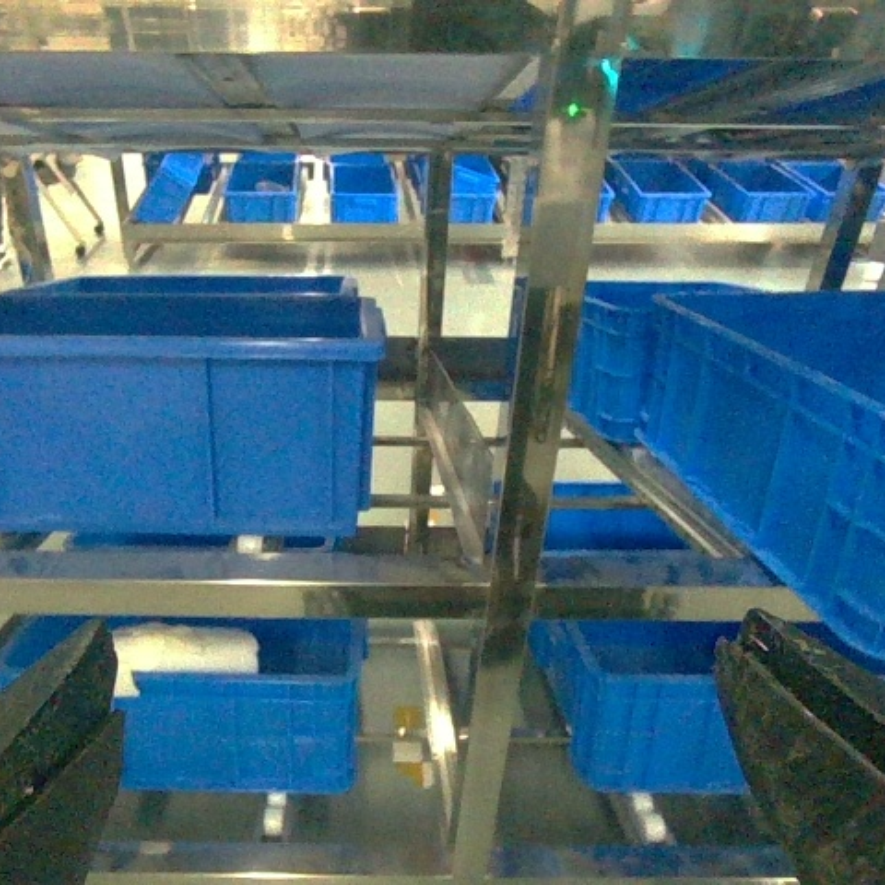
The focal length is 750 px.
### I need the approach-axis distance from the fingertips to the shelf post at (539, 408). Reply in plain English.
369 mm in the pointing direction.

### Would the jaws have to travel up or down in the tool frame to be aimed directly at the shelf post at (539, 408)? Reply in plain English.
Move the gripper down.

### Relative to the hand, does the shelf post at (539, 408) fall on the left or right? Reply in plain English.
Hmm, right.

